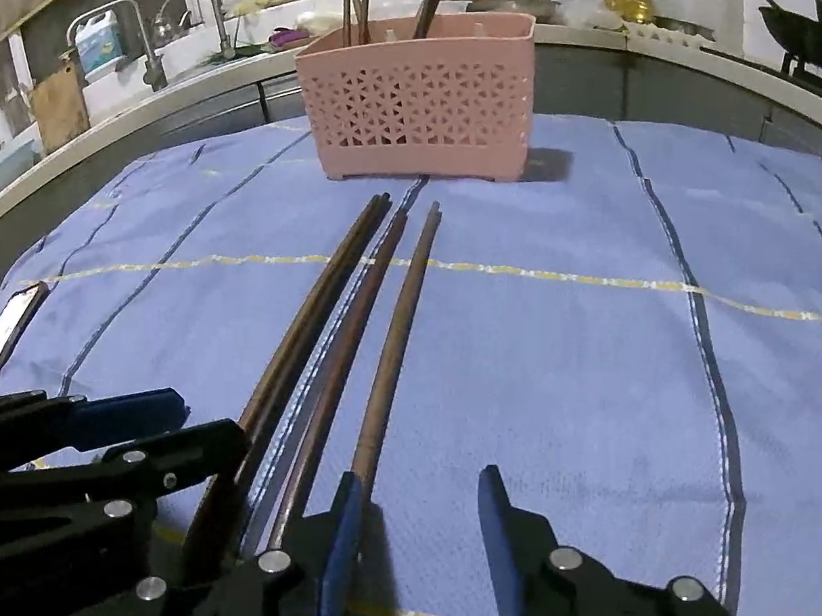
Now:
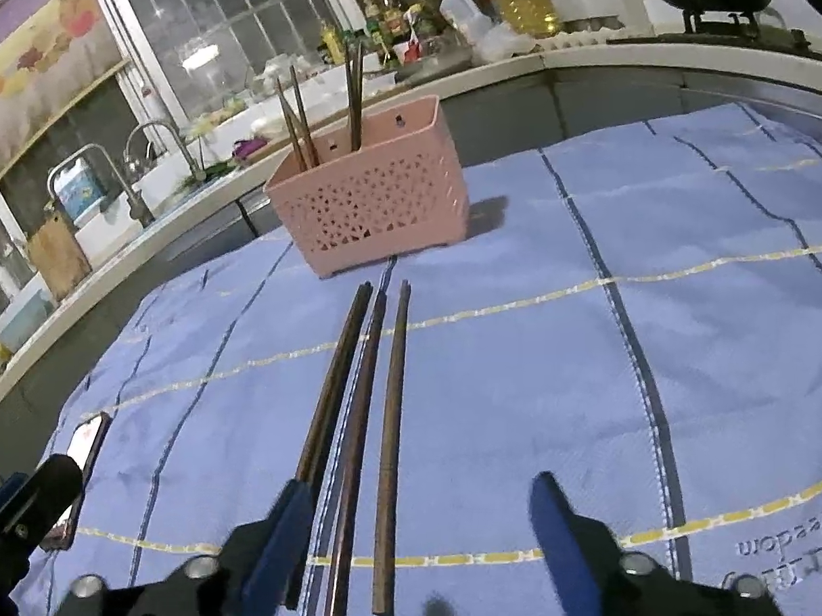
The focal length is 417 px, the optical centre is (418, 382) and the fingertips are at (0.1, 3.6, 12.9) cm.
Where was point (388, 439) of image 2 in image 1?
[376, 405]
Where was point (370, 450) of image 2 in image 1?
[344, 417]
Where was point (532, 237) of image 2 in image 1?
[602, 206]
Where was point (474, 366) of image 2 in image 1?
[512, 342]
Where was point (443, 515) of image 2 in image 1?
[433, 552]
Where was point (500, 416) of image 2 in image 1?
[535, 424]
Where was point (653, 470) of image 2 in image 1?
[716, 558]
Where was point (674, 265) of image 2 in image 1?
[762, 300]
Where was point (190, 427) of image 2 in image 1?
[122, 322]
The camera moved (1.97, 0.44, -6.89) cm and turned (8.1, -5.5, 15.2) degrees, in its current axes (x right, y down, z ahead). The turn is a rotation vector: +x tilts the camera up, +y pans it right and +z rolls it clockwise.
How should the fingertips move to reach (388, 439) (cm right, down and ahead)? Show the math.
Same point in image 1: (376, 405)
Lens distortion: small
Without the rotation = (376, 405) rotated by (-8.1, 5.5, -15.2) degrees = (431, 469)
Parallax in x = 431 - 388 = 43 px
Pixels from centre = 431 - 418 = 13 px
Depth = (focal length · move right - pixels from centre · move ahead) / parallax = (417 · 1.97 - 13 · (-6.89)) / 43 = (821.49 - (-89.57)) / 43 = 911.06 / 43 = 21.2 cm
Right of the camera = (x - centre x) · depth / focal length = (388 - 418) · 21.2 / 417 = -1.5 cm
Down from the camera = (y - centre y) · depth / focal length = (439 - 382) · 21.2 / 417 = 2.9 cm
Offset = (right, down, depth) - fingertips = (-1.5, 2.9, 21.2) - (0.1, 3.6, 12.9) = (-1.6, -0.7, 8.3) cm
Between the fingers? no
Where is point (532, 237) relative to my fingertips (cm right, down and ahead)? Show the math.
Same point in image 1: (602, 206)
Lens distortion: too large to triangulate
Depth by eye ≈ 29.4 cm
Right of the camera ≈ 8.7 cm
Down from the camera ≈ -11.0 cm
Offset = (right, down, depth) - fingertips = (8.7, -11.0, 29.4) - (0.1, 3.6, 12.9) = (8.6, -14.6, 16.5) cm
Between the fingers? no
